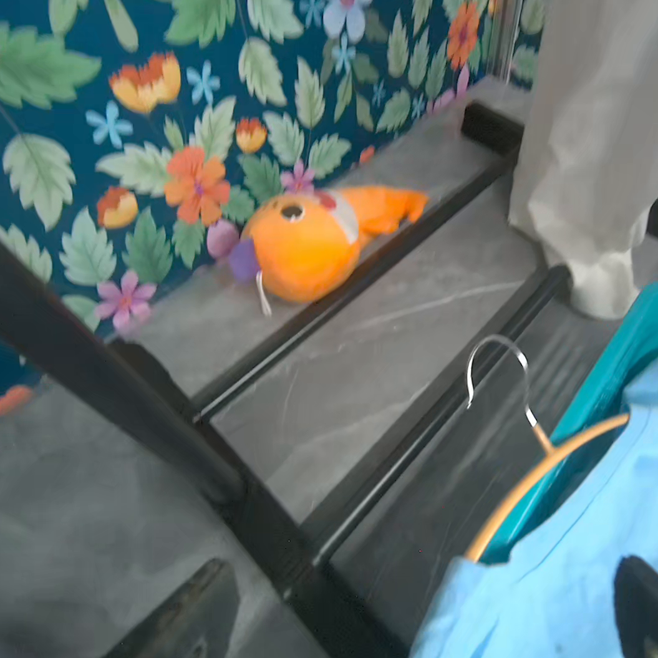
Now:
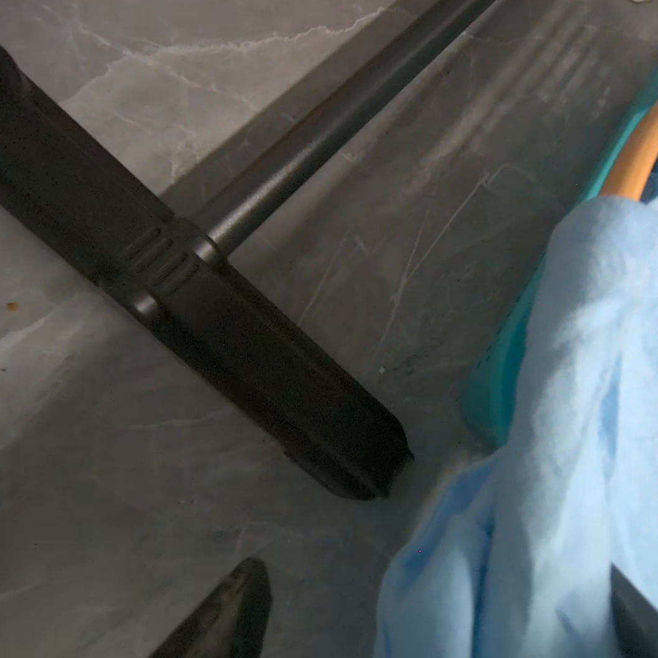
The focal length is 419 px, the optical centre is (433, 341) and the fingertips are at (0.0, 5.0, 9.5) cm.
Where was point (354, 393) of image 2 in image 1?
[389, 650]
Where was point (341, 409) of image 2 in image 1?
out of view
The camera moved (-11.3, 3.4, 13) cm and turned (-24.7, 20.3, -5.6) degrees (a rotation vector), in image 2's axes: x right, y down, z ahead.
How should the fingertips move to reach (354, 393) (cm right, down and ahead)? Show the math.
Match in image 1: (389, 650)
Lens distortion: small
With the camera's turn undone = (389, 650) rotated by (24.7, -20.3, 5.6) degrees = (229, 432)
Shift in x = 229 - 354 = -125 px
Pixels from centre = 229 - 433 = -204 px
Depth = (focal length × move right - pixels from centre × move ahead) / shift = (419 × (-11.3) - (-204) × 13) / (-125) = (-4734.7 - (-2652)) / (-125) = -2082.7 / (-125) = 16.7 cm
Right of the camera ≈ -3.1 cm
Down from the camera ≈ 1.9 cm
Offset = (right, down, depth) - fingertips = (-3.1, 1.9, 16.7) - (0.0, 5.0, 9.5) = (-3.1, -3.1, 7.2) cm
Would the fingertips close on that exact spot? no
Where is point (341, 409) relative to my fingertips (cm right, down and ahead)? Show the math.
Match in image 1: out of view, so can't triangulate
Depth ≈ 16.8 cm
Right of the camera ≈ -3.7 cm
Down from the camera ≈ 2.5 cm
Offset = (right, down, depth) - fingertips = (-3.7, 2.5, 16.8) - (0.0, 5.0, 9.5) = (-3.7, -2.5, 7.3) cm
Would the fingertips close on that exact spot? no
